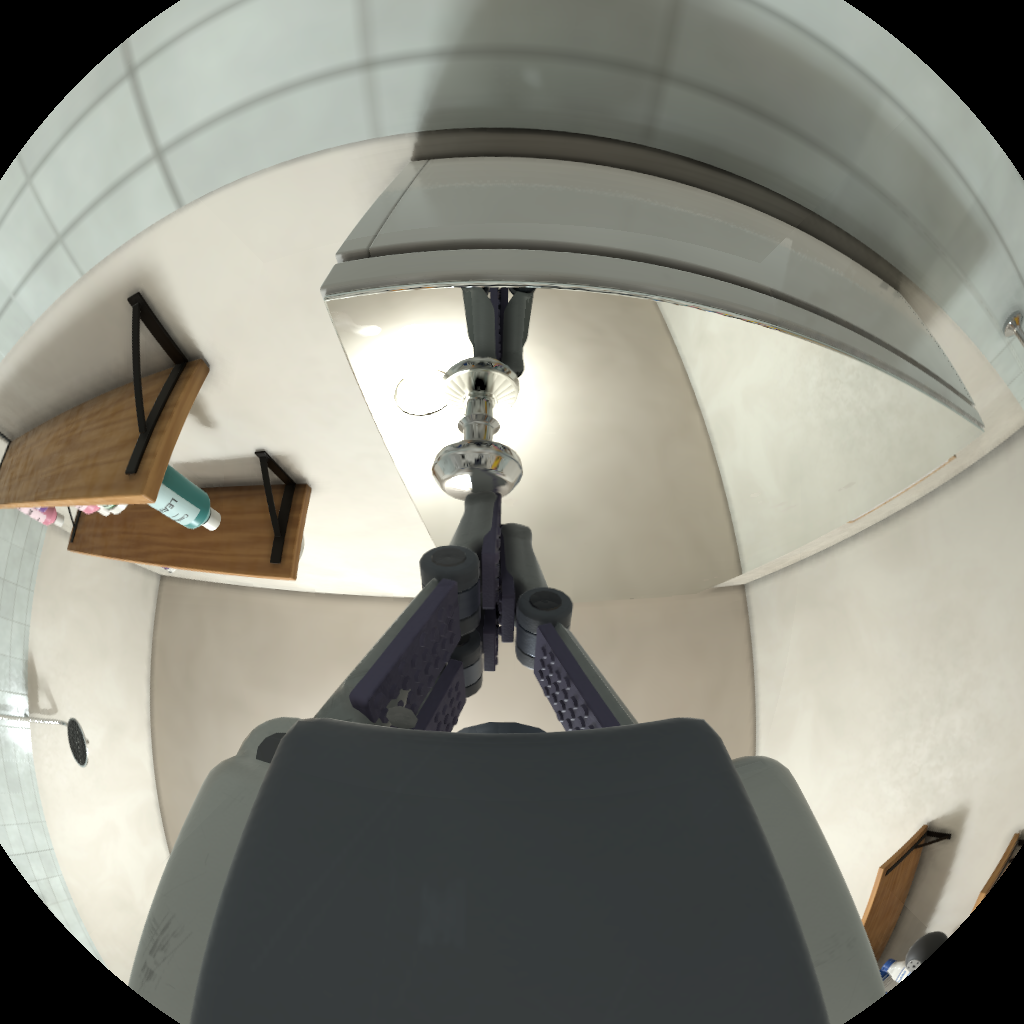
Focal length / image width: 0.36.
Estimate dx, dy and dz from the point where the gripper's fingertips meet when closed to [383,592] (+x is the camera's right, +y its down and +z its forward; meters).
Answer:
(-0.506, 0.301, 1.248)

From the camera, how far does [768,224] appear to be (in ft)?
0.444

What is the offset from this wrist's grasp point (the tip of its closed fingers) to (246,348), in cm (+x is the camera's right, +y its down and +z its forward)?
(-24.1, -17.0, 12.4)

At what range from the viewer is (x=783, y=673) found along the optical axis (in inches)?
45.85

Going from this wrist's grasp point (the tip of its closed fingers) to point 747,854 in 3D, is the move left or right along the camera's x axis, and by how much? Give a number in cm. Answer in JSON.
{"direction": "right", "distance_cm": 1.7}

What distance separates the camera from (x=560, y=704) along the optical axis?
7.5cm

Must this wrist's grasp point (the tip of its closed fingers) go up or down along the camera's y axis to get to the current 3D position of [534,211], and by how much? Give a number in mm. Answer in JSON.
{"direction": "up", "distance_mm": 127}

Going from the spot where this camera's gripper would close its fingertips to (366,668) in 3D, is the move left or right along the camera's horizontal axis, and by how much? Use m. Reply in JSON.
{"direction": "left", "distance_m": 0.020}

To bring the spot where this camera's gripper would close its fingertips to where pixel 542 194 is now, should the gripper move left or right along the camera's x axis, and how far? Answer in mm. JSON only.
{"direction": "right", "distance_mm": 17}

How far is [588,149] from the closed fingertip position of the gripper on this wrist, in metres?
0.231

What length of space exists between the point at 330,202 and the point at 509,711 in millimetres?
1522

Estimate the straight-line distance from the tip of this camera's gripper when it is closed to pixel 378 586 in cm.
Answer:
125.7

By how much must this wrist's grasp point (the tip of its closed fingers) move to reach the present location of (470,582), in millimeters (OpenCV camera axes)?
(-5, -2, -45)

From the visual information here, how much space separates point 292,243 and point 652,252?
23.7 cm

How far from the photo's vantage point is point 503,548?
123 millimetres

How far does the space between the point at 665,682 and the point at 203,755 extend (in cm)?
225.8

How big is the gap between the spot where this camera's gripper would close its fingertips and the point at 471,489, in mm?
29

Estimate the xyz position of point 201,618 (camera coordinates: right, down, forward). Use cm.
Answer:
(-158.0, 54.2, 134.7)

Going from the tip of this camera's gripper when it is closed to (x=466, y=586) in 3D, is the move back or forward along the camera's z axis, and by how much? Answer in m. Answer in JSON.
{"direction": "back", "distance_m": 0.046}

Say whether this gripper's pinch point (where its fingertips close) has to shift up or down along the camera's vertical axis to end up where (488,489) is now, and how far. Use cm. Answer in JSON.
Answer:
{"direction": "up", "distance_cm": 2.7}
